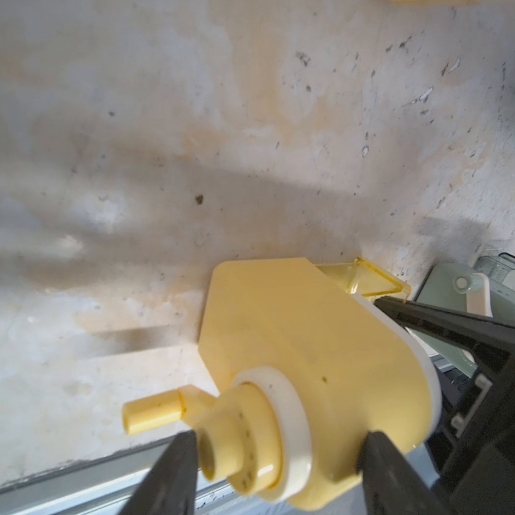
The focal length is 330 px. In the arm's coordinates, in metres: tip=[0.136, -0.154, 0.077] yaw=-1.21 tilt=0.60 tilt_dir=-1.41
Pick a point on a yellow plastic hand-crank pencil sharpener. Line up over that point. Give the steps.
Yellow plastic hand-crank pencil sharpener: pixel (313, 376)
Going straight down, the gripper lands at: (265, 433)
Error right in the picture ≈ 0.015 m
Error up in the picture ≈ 0.012 m
Picture right, in the arm's axes = (cos(yaw), sin(yaw)) = (cos(-1.21), sin(-1.21)) = (0.353, -0.936)
Picture up, in the arm's axes = (-sin(yaw), cos(yaw)) = (0.936, 0.353)
Move = error right · picture right + error up · picture up = 0.015 · (0.353, -0.936) + 0.012 · (0.936, 0.353) = (0.017, -0.010) m
New position = tip + move = (0.136, -0.154) + (0.017, -0.010) = (0.153, -0.164) m
Length of the move = √(0.017² + (-0.010)²) = 0.01972 m
Lined up to begin with (within 0.02 m)? 0.01972 < 0.02, so yes
